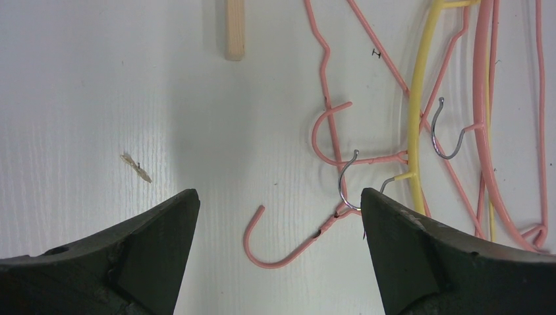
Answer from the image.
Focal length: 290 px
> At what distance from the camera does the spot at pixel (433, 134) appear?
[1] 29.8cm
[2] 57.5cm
1
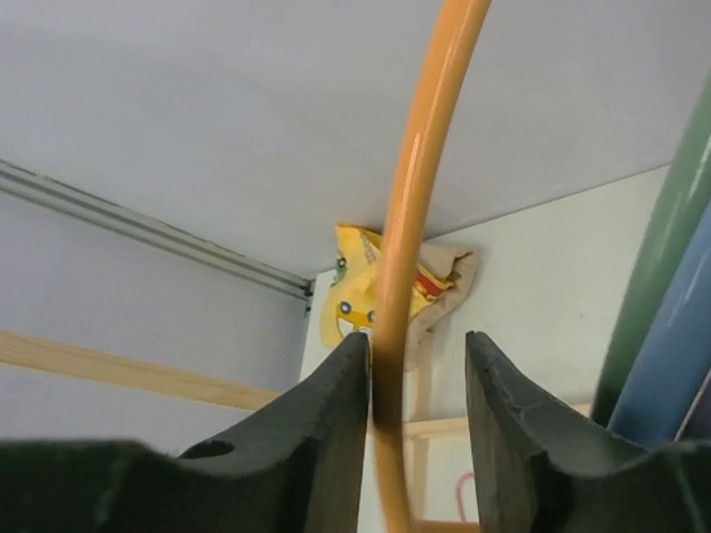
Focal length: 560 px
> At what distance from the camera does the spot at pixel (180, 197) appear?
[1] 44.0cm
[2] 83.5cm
2
